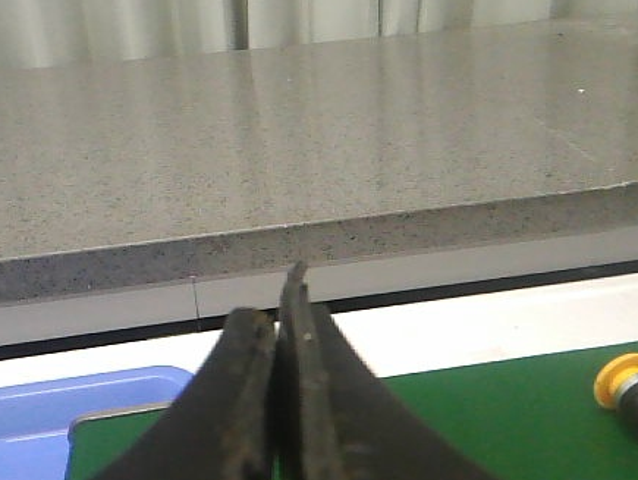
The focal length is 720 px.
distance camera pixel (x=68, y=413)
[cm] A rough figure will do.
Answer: Approx. 52 cm.
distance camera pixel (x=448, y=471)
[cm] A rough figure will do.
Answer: Approx. 7 cm.
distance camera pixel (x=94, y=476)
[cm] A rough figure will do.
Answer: Approx. 7 cm.
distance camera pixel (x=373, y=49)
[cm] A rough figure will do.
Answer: Approx. 113 cm.
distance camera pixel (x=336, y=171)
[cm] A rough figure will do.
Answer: Approx. 69 cm.
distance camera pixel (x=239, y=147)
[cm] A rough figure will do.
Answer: Approx. 77 cm.
